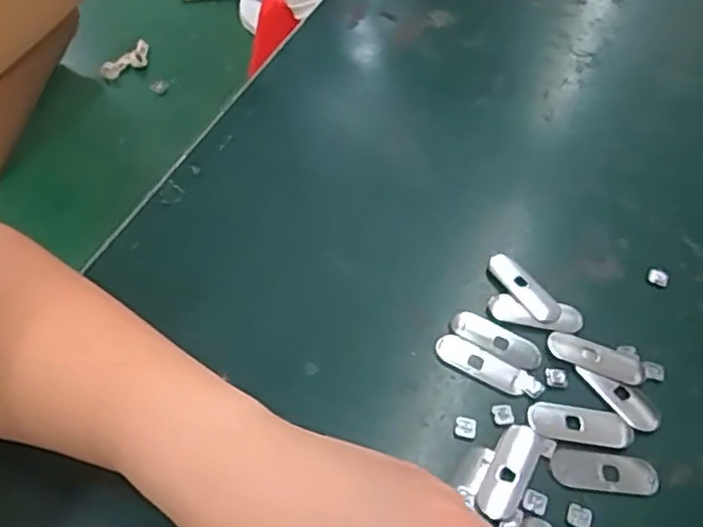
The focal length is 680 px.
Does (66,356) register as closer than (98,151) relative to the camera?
Yes

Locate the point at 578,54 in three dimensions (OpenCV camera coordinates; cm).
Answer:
(17.5, -16.2, 53.3)

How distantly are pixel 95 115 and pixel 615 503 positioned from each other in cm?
132.4

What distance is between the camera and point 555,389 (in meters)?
0.354

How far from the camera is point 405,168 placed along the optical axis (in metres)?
0.445

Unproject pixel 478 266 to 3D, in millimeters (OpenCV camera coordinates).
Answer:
(74, 2, 397)

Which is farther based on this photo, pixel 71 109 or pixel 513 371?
pixel 71 109

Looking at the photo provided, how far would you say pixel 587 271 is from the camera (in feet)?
1.327

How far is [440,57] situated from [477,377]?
0.895 feet

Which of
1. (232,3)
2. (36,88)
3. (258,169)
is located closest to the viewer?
(258,169)

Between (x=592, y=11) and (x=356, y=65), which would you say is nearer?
(x=356, y=65)

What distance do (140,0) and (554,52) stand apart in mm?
1389

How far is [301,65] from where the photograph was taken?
0.501m

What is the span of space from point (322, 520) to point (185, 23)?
1.613m

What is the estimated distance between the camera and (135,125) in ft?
4.548

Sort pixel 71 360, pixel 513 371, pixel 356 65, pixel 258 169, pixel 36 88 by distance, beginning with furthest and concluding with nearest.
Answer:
1. pixel 36 88
2. pixel 356 65
3. pixel 258 169
4. pixel 513 371
5. pixel 71 360

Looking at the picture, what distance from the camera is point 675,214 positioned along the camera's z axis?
0.440 meters

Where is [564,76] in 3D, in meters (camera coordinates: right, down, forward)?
(0.159, -0.140, 0.514)

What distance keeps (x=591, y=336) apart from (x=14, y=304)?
290mm

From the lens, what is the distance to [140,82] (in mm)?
1474

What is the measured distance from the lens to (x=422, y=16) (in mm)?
547

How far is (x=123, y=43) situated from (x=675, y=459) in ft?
5.047

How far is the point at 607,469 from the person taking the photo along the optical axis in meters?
0.331
